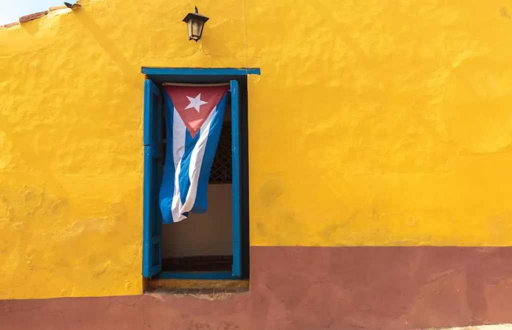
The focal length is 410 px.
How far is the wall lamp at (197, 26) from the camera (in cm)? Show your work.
Edges: (209, 17), (188, 39)
Real size ≈ 33.3 cm
Apparent size = sqrt((209 - 188)^2 + (39 - 17)^2) = 30 px
Depth = focal length * real size / apparent size = 410 * 33.3 / 30 = 455.1 cm
